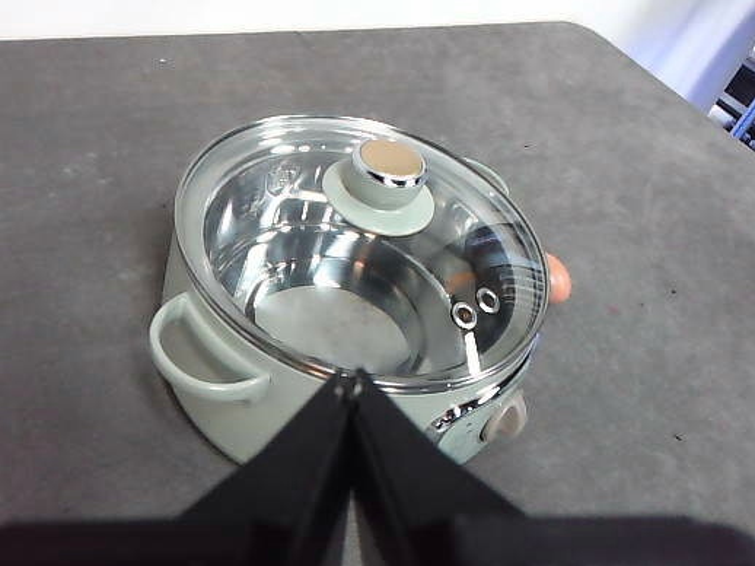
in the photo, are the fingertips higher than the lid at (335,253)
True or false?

False

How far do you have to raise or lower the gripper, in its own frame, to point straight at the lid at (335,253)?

Down: 11.0 centimeters

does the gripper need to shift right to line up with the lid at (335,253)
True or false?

False

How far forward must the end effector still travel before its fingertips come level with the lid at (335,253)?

Approx. 38.0 centimeters

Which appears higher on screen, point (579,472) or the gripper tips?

The gripper tips

